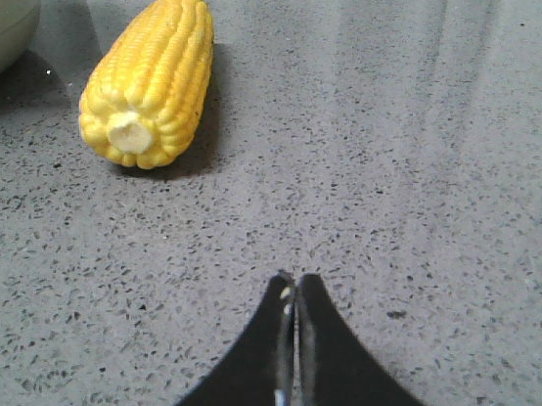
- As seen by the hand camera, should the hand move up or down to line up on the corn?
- Head up to aim at the corn.
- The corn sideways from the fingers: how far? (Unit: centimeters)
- Probably 6.2cm left.
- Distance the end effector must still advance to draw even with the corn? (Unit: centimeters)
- I'd say 9.8cm.
